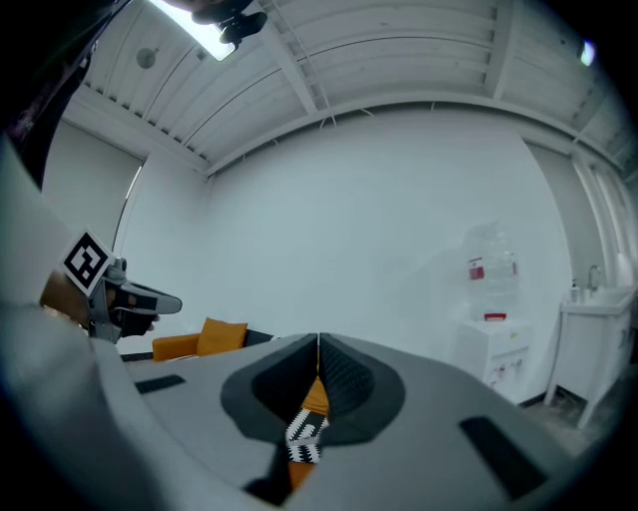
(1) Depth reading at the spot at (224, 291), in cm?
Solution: 135 centimeters
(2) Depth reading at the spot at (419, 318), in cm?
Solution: 73 centimeters
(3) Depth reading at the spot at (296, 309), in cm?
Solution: 103 centimeters
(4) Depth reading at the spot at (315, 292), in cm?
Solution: 100 centimeters
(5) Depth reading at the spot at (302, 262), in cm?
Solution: 108 centimeters
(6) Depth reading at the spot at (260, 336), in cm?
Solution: 106 centimeters
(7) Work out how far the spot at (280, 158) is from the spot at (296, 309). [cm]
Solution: 153 centimeters
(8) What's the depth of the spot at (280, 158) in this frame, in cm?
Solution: 143 centimeters
